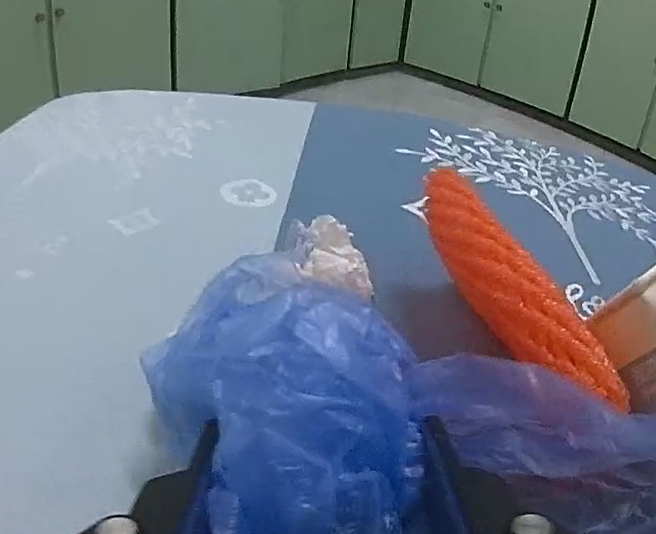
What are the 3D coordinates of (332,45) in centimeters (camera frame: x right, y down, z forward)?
(2.0, -97.2, 212.0)

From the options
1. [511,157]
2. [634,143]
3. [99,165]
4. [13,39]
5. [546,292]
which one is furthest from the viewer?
[634,143]

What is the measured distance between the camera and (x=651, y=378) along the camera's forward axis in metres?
0.133

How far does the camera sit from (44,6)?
1.173 meters

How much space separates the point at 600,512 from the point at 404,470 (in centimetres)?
5.5

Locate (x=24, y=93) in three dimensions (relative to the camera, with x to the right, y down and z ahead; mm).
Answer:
(-883, -521, 1262)

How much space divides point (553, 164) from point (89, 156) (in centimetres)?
34.8

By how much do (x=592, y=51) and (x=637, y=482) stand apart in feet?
7.390

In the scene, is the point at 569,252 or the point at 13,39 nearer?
the point at 569,252

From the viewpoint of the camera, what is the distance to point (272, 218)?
0.277 m

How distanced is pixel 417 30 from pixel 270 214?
97.18 inches

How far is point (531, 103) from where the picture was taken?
7.064ft

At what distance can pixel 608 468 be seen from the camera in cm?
10.0

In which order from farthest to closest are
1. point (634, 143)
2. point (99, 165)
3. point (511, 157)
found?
point (634, 143), point (511, 157), point (99, 165)

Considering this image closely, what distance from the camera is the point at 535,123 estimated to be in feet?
6.994

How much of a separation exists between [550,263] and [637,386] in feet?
0.451

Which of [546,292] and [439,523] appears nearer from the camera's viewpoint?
[439,523]

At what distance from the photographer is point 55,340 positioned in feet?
0.619

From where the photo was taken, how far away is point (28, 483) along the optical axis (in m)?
0.136

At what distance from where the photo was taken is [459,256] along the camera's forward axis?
0.599 ft

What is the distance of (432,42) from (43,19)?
1.816 meters

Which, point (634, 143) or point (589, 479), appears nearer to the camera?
point (589, 479)

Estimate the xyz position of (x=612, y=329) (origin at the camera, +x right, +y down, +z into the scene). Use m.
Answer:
(0.090, 0.019, 0.145)
